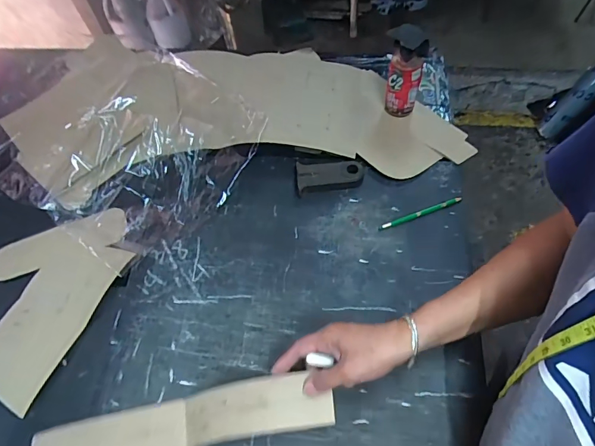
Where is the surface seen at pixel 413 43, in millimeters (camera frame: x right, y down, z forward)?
(630, -973, 2170)

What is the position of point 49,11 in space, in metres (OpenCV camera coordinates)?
(-1.212, -1.041, 2.139)

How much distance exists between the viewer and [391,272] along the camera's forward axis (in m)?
0.59

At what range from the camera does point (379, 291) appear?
0.58 m

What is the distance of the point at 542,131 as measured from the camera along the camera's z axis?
5.838ft

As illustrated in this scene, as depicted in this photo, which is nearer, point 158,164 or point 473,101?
point 158,164

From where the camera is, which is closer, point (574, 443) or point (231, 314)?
point (574, 443)

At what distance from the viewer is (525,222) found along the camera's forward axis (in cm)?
162.0

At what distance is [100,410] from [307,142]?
1.576 ft

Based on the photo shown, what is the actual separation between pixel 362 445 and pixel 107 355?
359 mm

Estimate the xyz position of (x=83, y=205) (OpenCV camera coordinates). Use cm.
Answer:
(-36.3, -3.0, 73.8)

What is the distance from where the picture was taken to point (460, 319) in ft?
1.45

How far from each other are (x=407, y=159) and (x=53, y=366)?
61.6 centimetres

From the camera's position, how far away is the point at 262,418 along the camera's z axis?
0.47m

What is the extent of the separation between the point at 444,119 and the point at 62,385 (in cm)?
74.7

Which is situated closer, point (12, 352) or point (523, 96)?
point (12, 352)

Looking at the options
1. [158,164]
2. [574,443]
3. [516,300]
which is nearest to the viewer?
[574,443]

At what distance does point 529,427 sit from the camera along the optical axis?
31.2 cm

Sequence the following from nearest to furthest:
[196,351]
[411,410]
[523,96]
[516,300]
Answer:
1. [516,300]
2. [411,410]
3. [196,351]
4. [523,96]

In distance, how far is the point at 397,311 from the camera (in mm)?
565

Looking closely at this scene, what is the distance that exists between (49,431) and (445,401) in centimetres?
49.9

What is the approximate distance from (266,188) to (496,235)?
120.6cm

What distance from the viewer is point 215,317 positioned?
0.59 m
